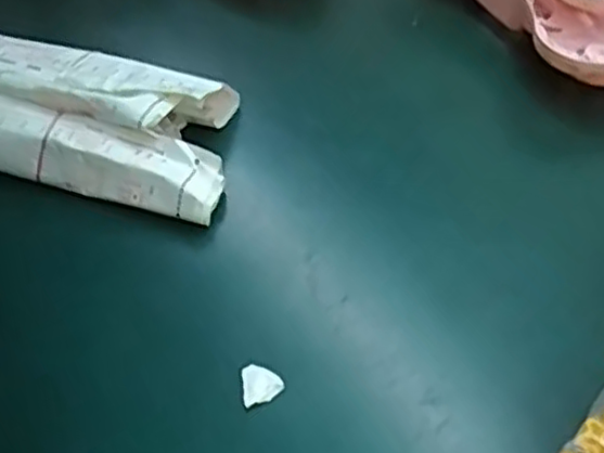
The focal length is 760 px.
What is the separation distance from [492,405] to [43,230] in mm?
360

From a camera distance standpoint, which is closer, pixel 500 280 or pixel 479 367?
pixel 479 367

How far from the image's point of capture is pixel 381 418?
48.4cm

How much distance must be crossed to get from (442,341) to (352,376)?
69mm

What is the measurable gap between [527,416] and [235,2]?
1.961 feet

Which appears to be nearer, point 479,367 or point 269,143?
point 479,367

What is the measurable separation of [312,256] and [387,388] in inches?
4.61

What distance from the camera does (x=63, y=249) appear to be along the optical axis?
23.21 inches

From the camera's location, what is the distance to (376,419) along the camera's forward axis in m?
0.483

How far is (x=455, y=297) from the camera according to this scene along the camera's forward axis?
1.810 feet

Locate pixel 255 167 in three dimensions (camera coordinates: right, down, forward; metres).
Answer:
(-0.039, -0.050, 0.639)

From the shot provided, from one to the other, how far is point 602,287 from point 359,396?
0.193 metres

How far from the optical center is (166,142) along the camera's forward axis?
1.990 feet

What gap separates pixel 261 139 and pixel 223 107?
4.6cm

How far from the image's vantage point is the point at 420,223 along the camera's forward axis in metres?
0.607

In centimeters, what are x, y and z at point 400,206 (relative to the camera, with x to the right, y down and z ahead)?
(7.8, -1.6, 61.9)

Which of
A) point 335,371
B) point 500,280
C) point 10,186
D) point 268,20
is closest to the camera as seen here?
point 335,371

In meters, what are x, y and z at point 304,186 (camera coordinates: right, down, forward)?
(0.001, -0.032, 0.620)

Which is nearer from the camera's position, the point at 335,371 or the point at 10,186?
the point at 335,371

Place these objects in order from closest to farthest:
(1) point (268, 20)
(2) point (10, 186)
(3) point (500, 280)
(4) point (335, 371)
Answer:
(4) point (335, 371) → (3) point (500, 280) → (2) point (10, 186) → (1) point (268, 20)

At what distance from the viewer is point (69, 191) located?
2.000ft

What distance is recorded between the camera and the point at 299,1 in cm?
92.7

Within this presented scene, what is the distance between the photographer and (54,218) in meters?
0.603
